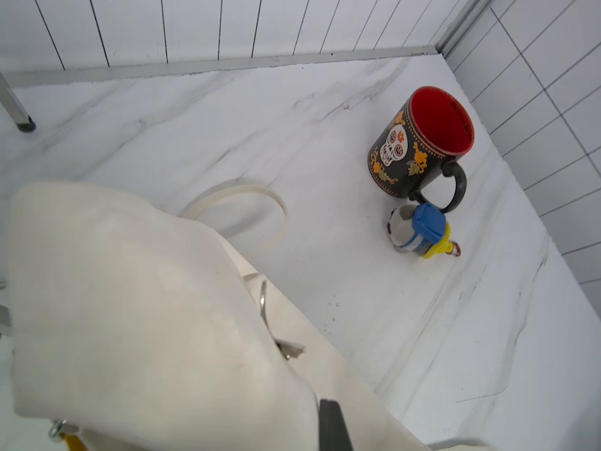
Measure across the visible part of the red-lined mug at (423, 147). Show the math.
True size ≈ 11.9 cm
Endpoints: (390, 122), (466, 179)
Size in the image = √((466 − 390)² + (179 − 122)²) = 95 px
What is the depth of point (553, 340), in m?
0.495
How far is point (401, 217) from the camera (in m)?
0.413
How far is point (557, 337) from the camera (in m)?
0.501
